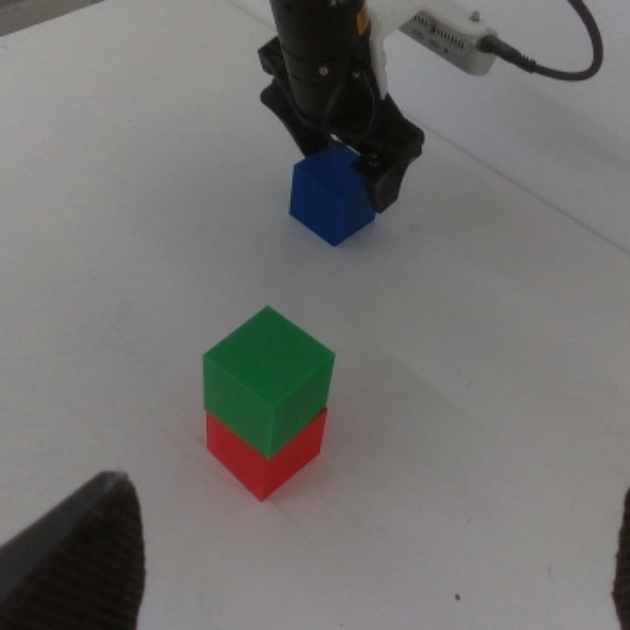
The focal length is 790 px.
1. For a two-finger grasp, how wide is the green cube seen at x=266, y=366 (millimeters)? Answer in JSON.
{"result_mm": 66}
2. From this vantage point, how far off is the blue cube seen at x=329, y=203 (millimeters)? Answer in JSON.
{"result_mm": 592}
3. Can you estimate how far the blue cube seen at x=329, y=203 is from the green cube seen at x=266, y=366 (millimeters)? Answer in JSON.
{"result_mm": 212}
